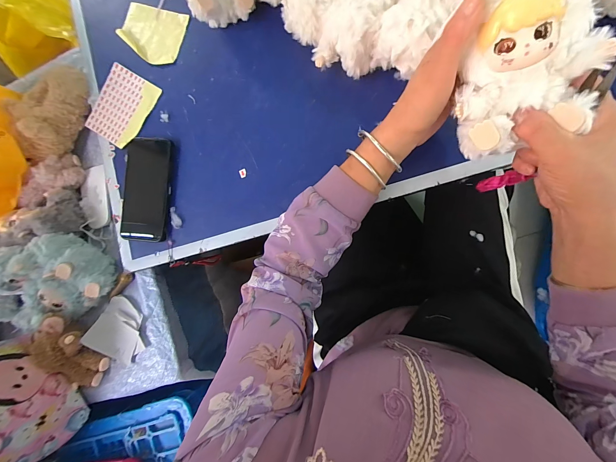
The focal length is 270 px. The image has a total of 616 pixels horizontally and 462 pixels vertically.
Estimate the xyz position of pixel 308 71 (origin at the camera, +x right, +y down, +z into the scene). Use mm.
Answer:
(1, -231, 391)

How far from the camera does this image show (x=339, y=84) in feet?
1.26

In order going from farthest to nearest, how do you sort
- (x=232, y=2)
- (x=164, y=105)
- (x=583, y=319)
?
(x=164, y=105) → (x=232, y=2) → (x=583, y=319)

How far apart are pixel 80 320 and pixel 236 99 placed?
0.46 meters

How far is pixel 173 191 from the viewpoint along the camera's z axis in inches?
17.09

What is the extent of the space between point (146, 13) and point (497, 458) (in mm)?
722

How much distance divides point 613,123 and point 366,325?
37.0cm

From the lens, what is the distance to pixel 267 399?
232 millimetres

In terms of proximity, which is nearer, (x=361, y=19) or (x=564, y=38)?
(x=564, y=38)

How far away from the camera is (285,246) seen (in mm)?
341

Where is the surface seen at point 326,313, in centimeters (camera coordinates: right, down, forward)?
(3.8, 16.5, 53.3)

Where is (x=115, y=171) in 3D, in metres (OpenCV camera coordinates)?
(-0.325, -0.100, 0.458)

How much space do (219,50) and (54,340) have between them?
538mm

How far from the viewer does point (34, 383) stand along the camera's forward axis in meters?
0.42

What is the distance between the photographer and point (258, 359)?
10.12 inches

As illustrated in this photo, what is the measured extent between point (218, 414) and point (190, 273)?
37.8 centimetres

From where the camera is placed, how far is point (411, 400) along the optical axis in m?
0.25

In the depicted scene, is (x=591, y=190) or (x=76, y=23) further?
(x=76, y=23)

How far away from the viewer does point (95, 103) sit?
469 millimetres

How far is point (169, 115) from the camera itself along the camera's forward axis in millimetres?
446

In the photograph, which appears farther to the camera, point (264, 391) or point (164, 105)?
point (164, 105)

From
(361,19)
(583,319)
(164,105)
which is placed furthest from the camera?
(164,105)

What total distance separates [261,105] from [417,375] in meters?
0.41
